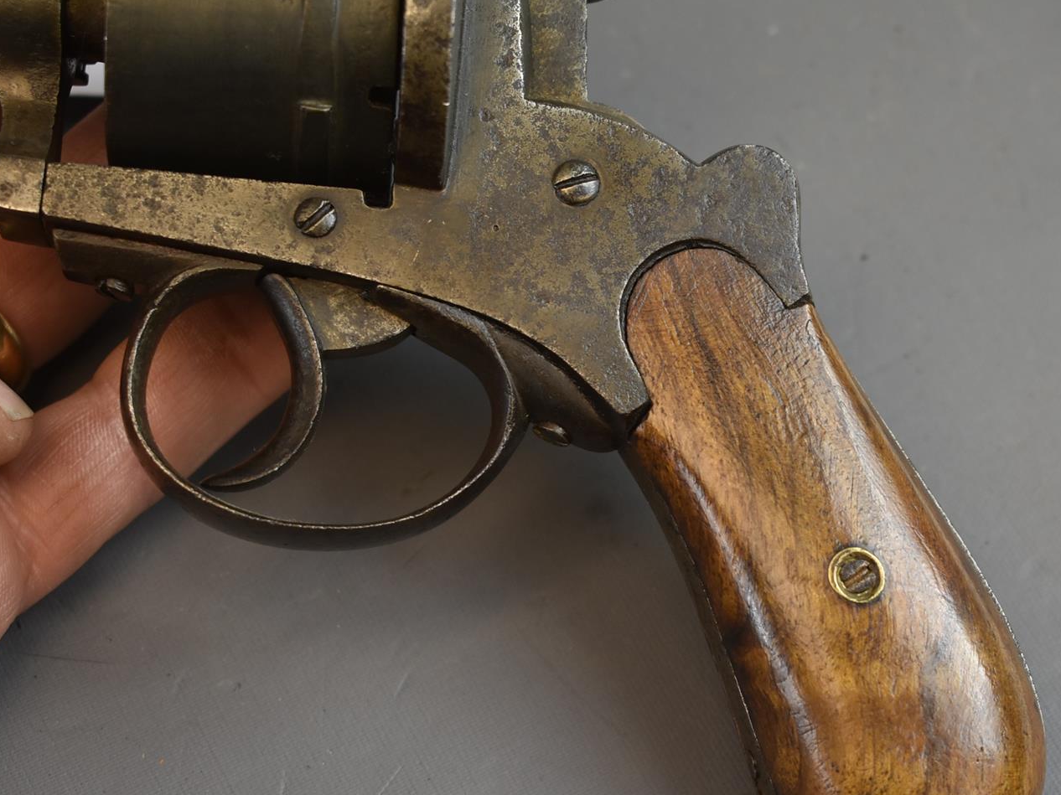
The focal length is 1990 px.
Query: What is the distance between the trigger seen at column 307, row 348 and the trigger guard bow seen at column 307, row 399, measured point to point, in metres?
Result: 0.007 m
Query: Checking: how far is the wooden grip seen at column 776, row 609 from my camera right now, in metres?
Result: 0.253 m
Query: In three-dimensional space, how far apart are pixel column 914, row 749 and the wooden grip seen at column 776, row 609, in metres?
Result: 0.024 m
